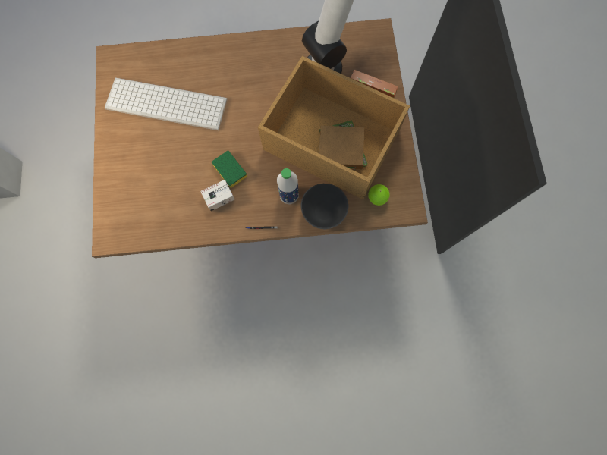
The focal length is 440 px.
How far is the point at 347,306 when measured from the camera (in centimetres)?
204.1

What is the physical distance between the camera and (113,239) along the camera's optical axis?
1499 millimetres

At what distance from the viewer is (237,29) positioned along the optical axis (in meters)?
2.43

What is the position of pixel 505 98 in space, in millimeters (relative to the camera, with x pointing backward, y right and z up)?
(-1301, 601, 384)

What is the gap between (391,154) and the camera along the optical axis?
156.5 centimetres

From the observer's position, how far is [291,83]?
147.3 cm

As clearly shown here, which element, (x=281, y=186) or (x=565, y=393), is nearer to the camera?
(x=281, y=186)

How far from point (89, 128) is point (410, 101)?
1.68 meters

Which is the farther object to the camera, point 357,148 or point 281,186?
point 357,148

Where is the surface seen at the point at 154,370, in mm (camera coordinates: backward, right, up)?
(-1981, -674, -647)

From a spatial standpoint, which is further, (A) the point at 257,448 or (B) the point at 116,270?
(B) the point at 116,270

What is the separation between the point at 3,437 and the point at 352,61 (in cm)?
217.3

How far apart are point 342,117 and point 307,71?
20.4 centimetres

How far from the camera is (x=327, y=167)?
1.42 m

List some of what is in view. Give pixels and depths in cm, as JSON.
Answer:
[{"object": "bottle", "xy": [287, 186], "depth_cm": 137.0}, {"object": "sponge", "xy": [229, 168], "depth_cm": 153.0}, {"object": "box", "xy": [343, 145], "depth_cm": 153.3}]

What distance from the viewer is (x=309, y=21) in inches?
96.05

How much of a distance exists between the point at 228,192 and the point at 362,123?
54.5 centimetres

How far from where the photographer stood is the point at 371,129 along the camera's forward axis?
1.59 metres
